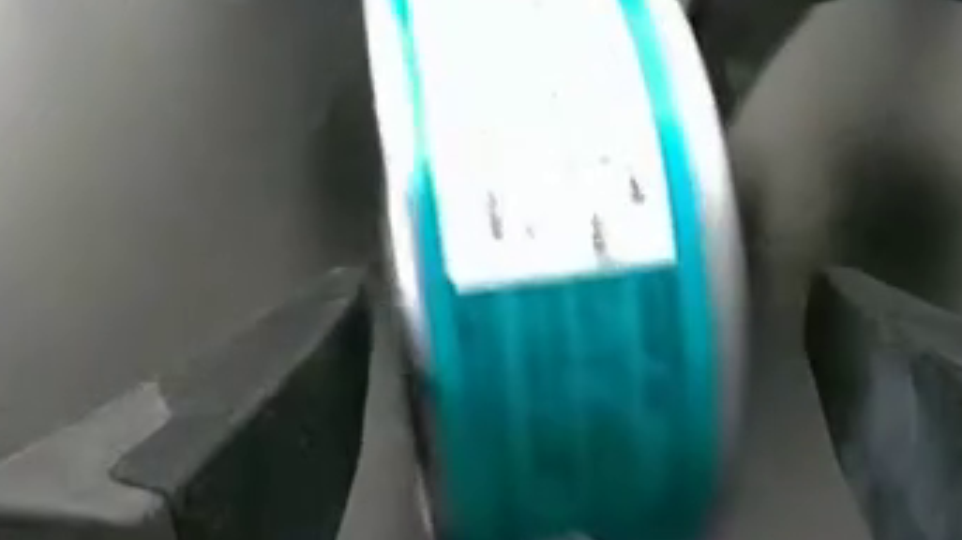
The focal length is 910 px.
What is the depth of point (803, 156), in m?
0.204
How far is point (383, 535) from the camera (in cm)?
14.1
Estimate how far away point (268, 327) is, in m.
0.086
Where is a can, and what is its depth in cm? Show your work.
Location: (563, 223)
Endpoints: (388, 273), (736, 218)
Size in the image = √((736 - 388)² + (273 - 218)²) = 352 px
Physical size ≈ 3.8 cm
Distance = focal length · physical size / size in the image = 910 · 3.8 / 352 = 9.8 cm
